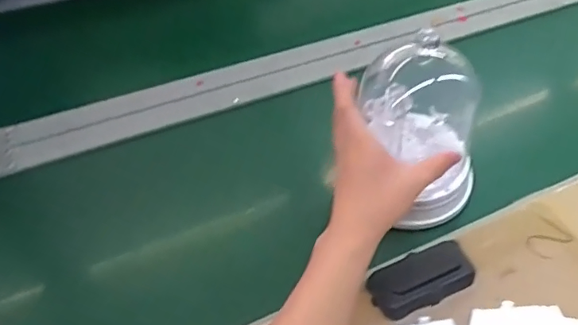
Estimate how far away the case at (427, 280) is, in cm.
49.5
